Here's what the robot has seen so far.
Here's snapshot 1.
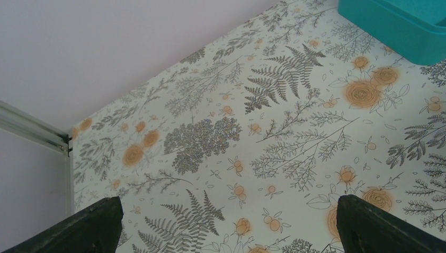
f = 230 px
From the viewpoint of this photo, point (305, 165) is 29.0cm away.
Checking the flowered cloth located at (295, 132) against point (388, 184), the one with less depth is point (388, 184).
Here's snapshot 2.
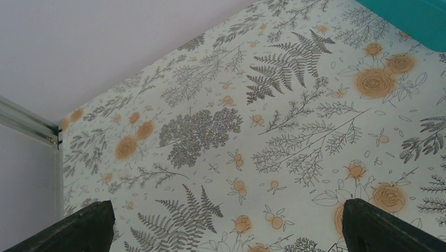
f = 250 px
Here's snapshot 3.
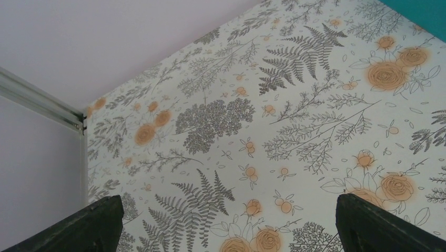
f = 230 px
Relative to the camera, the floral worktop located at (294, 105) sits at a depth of 31.5cm.
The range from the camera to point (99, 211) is 8.0cm.
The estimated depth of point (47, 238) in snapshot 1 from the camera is 6.1cm.
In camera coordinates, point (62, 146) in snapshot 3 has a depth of 43.9cm.
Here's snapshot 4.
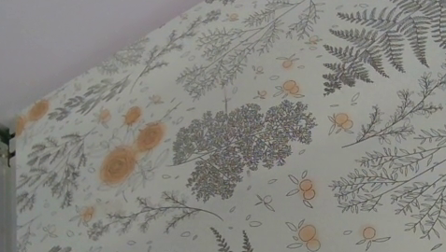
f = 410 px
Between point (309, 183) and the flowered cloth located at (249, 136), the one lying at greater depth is the flowered cloth located at (249, 136).
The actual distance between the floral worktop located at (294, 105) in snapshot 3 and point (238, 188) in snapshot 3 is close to 13.6cm.
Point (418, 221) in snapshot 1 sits 22.8cm from the camera.
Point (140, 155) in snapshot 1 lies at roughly 38.4cm from the camera.
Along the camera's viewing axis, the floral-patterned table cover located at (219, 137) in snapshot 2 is 34.0cm out.
